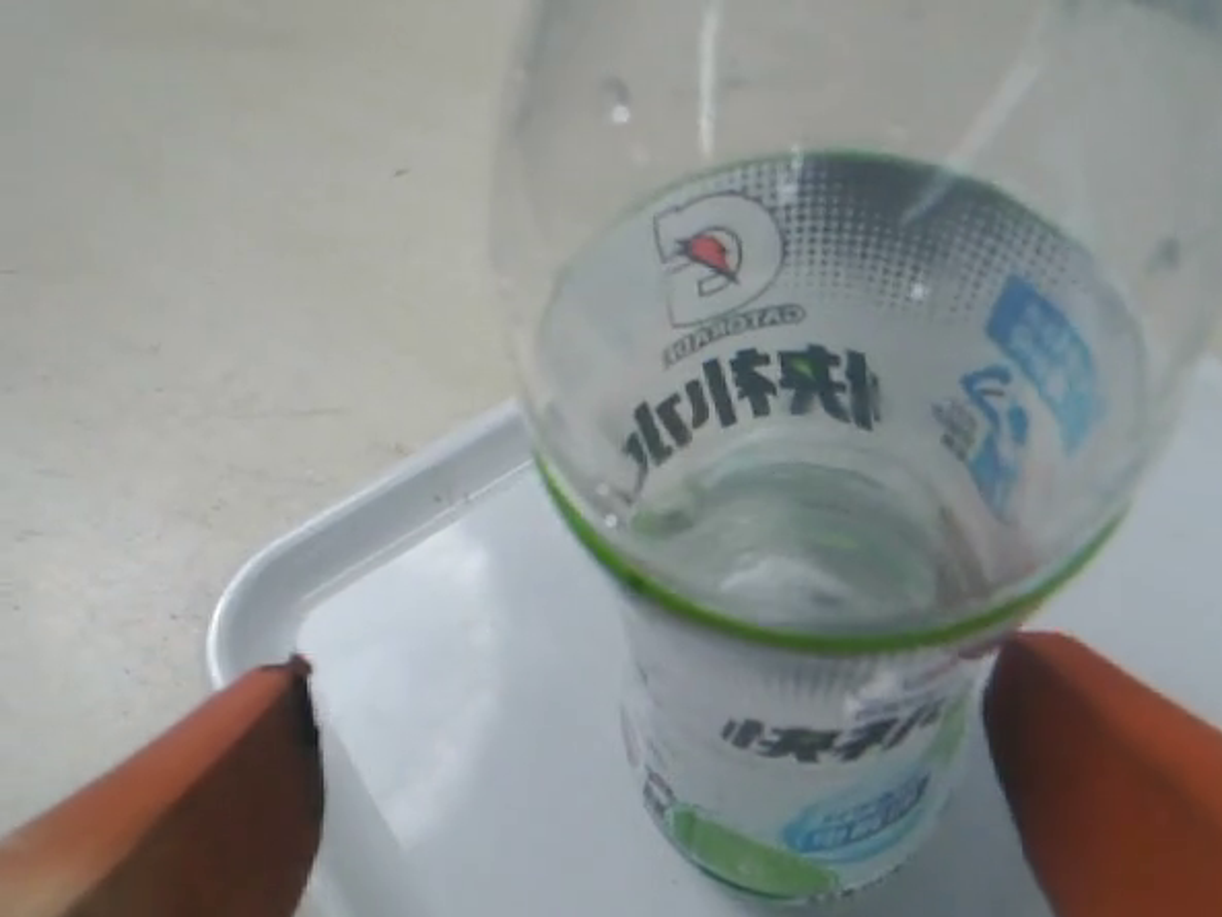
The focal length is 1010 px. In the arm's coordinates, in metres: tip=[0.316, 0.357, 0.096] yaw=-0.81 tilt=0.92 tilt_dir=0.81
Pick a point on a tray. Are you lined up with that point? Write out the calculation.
Tray: pixel (497, 860)
Spot straight below the gripper: (669, 737)
Offset right in the picture ≈ -0.040 m
Offset up in the picture ≈ 0.007 m (measured in the arm's xy plane; from this camera angle, the point appears below the landing spot)
Picture right, in the arm's axes = (cos(yaw), sin(yaw)) = (cos(-0.81), sin(-0.81)) = (0.689, -0.724)
Picture up, in the arm's axes = (-sin(yaw), cos(yaw)) = (0.724, 0.689)
Move = offset right * picture right + offset up * picture up = -0.040 * (0.689, -0.724) + 0.007 * (0.724, 0.689) = (-0.022, 0.034) m
Goal = tip + move = (0.316, 0.357) + (-0.022, 0.034) = (0.294, 0.391) m
Length of the move = sqrt((-0.022)^2 + 0.034^2) = 0.040 m
Lined up (within 0.02 m)? 0.040 >= 0.02, so no
